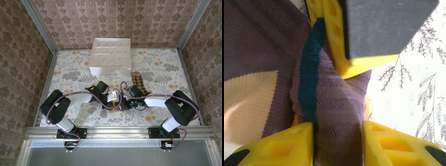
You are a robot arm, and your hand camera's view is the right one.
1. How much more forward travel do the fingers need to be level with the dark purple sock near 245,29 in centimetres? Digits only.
4.5
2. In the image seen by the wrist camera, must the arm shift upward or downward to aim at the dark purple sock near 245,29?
up
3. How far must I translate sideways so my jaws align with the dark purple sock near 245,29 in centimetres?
6.2 to the left
